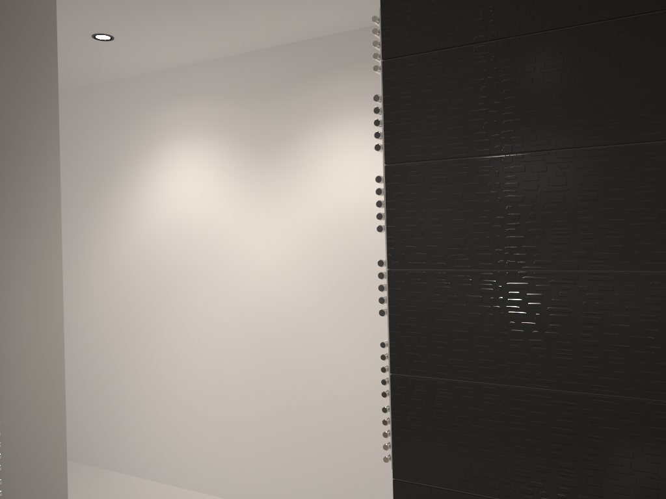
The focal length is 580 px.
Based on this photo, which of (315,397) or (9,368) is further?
(315,397)

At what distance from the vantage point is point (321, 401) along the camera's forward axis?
301cm

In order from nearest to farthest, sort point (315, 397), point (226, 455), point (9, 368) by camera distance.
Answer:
1. point (9, 368)
2. point (315, 397)
3. point (226, 455)

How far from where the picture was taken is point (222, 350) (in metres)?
3.31

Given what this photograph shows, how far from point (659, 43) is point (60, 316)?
1.93 meters

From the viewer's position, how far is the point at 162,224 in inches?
139

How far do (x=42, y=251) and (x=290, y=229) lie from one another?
1.38 metres

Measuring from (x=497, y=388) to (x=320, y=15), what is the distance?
196cm

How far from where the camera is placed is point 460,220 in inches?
56.9

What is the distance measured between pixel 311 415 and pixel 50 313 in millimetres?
1541

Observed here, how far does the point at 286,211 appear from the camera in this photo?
10.2 ft

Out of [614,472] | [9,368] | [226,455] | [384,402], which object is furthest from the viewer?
[226,455]

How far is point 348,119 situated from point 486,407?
183 centimetres

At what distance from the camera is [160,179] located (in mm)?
3528

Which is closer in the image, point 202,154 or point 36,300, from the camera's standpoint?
point 36,300

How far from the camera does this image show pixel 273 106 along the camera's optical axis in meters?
3.14

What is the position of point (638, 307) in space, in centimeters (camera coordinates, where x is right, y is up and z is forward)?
(67, -17, 126)

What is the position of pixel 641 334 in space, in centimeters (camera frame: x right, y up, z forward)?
(67, -23, 126)

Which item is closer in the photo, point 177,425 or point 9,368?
point 9,368

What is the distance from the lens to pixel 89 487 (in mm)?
3511

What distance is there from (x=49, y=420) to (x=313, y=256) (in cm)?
147

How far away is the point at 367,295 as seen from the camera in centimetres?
288

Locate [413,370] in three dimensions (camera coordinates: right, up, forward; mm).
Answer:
(212, -365, 1506)
